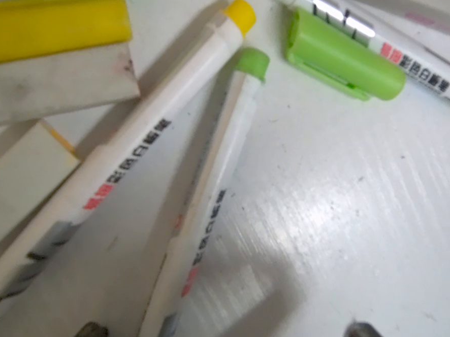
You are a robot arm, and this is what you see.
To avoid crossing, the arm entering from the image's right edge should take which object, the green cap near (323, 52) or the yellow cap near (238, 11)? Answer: the green cap
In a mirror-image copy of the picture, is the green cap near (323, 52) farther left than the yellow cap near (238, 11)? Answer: yes
